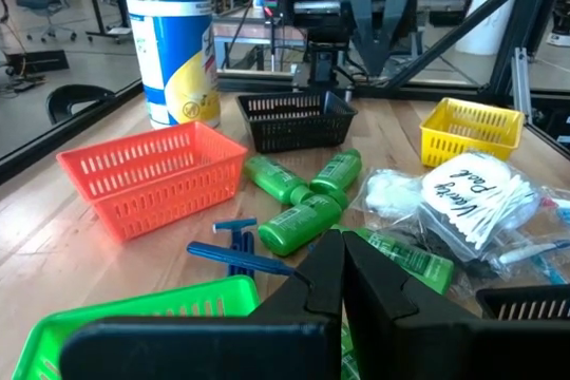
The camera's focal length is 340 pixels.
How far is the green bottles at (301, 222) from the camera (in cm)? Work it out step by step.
Physical span ~ 3.5 cm
Opposite edges: (293, 207), (310, 239)
Span in pixels = sqrt((310 - 293)**2 + (239 - 207)**2) = 36 px
Distance = focal length * physical span / span in pixels = 340 * 3.5 / 36 = 33.1 cm
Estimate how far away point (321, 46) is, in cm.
68.0
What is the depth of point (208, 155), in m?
0.414
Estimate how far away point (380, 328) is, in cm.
6.7
